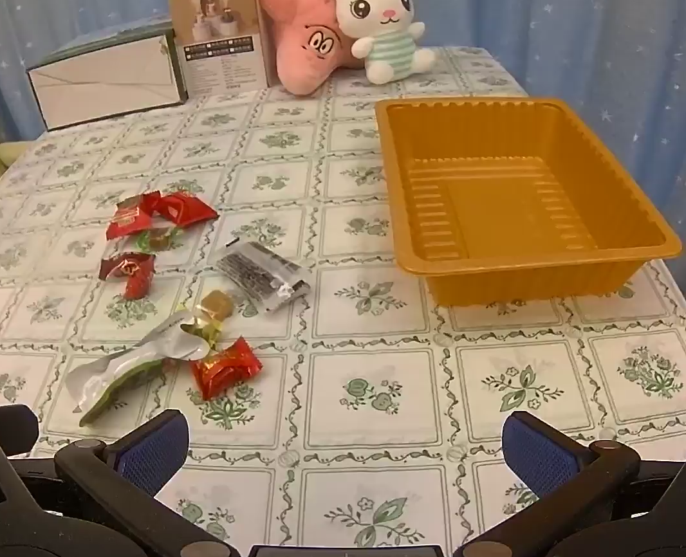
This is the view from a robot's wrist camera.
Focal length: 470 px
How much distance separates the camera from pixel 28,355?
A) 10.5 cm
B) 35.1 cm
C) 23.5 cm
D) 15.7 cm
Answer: B
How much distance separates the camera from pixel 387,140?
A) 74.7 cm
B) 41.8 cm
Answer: B
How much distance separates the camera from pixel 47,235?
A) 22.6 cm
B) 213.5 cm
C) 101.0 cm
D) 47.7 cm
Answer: D
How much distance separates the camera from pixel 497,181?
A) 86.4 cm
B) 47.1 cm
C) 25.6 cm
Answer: B
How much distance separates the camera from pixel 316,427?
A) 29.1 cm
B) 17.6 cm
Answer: A
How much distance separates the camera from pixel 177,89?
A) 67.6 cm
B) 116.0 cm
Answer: A
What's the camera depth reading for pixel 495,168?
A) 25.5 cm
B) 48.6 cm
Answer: B
